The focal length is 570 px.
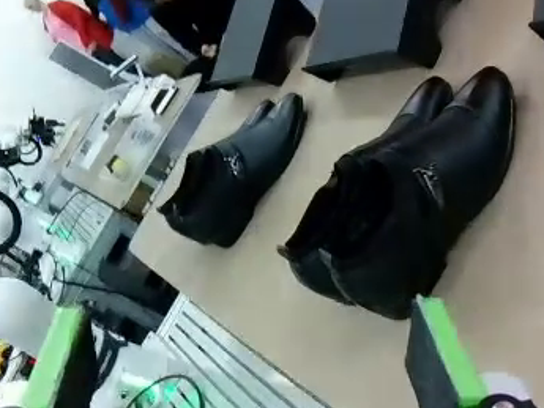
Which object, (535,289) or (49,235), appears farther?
(49,235)

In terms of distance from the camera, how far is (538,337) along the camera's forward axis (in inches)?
15.57

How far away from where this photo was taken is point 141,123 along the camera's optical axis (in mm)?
2205

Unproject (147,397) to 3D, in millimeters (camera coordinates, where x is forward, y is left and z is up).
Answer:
(1038, 233, -375)

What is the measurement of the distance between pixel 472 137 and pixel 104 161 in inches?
79.70

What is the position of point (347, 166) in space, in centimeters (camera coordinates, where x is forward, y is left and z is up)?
(53.0, -7.1, 3.5)

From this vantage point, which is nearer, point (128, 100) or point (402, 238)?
point (402, 238)

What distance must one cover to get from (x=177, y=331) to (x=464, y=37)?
0.80 metres

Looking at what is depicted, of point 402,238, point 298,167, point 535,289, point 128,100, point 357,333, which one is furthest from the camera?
point 128,100

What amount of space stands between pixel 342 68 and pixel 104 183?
1595 mm

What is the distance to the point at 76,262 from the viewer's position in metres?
1.99

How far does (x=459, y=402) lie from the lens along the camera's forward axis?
0.378 feet

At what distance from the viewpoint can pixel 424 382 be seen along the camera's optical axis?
141 mm

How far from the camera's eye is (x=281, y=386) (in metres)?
0.82

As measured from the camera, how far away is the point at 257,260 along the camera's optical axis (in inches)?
30.93

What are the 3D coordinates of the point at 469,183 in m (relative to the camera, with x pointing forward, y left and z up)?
(0.495, -0.178, 0.016)

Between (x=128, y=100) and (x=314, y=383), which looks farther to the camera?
(x=128, y=100)

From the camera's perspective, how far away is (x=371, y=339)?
0.54m

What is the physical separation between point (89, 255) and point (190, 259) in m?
1.18

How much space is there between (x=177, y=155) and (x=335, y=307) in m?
1.54

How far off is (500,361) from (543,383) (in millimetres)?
46

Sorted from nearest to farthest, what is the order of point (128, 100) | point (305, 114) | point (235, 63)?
point (305, 114) → point (235, 63) → point (128, 100)

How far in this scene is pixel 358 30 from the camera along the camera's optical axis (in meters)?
0.73
